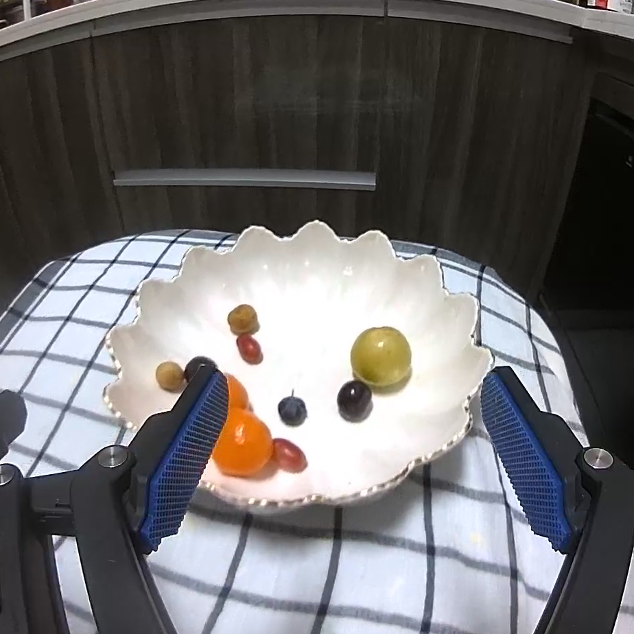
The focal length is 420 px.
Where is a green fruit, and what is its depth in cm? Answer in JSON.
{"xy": [381, 350], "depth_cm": 31.1}
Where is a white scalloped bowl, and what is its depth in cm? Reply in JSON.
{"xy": [315, 289], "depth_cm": 40.7}
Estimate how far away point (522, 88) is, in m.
0.718
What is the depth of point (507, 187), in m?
0.837
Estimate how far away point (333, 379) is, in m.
0.334
